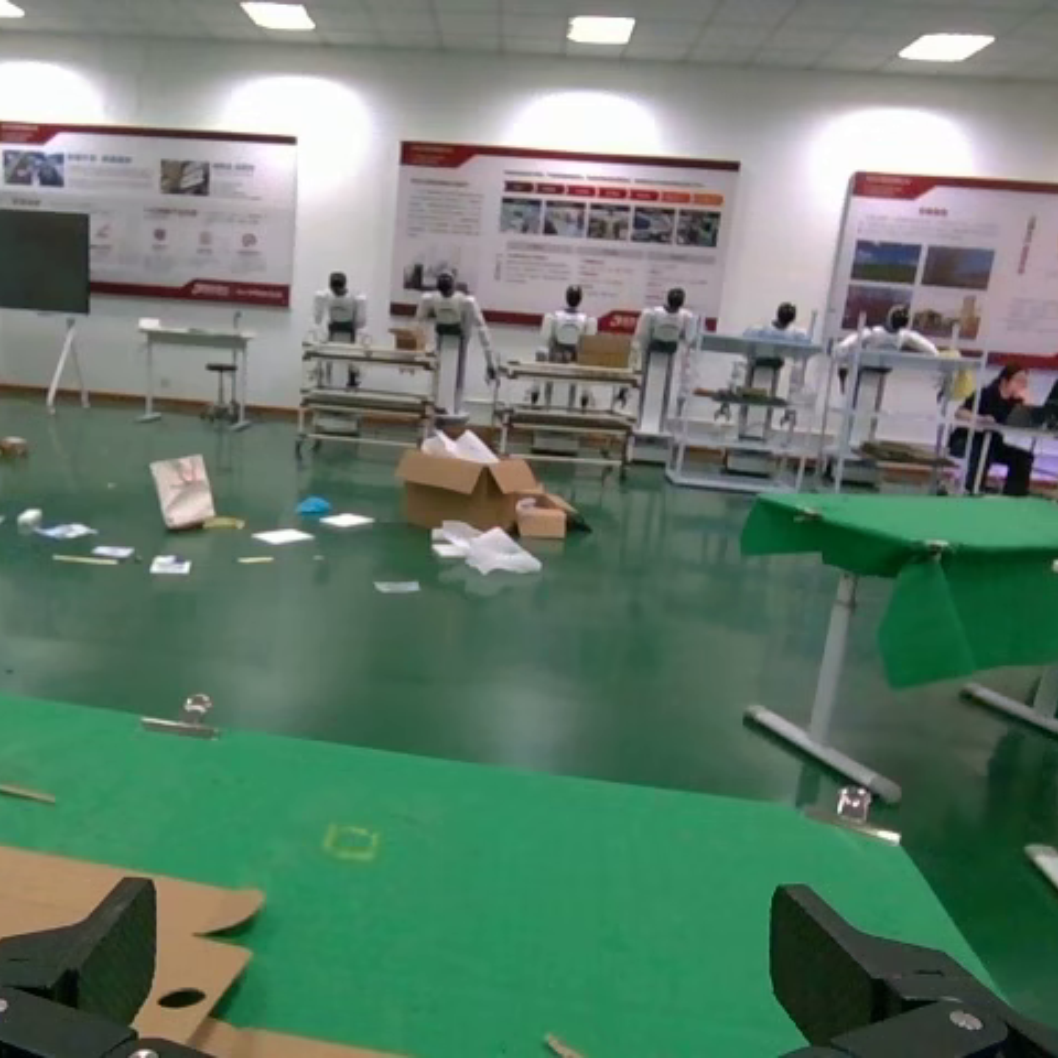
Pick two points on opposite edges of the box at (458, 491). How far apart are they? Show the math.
Actual span: about 56.1 cm
Edges: (405, 487), (517, 497)
Span in the image = sqrt((517 - 405)^2 + (497 - 487)^2) = 112 px
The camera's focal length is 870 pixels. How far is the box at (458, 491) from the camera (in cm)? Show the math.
Depth = focal length * actual span / span in the image = 870 * 56.1 / 112 = 435.8 cm
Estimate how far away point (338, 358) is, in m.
6.10
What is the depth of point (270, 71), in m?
6.10
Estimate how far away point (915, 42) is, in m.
5.11
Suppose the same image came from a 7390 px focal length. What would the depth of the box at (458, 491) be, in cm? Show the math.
Depth = focal length * actual span / span in the image = 7390 * 56.1 / 112 = 3701.6 cm
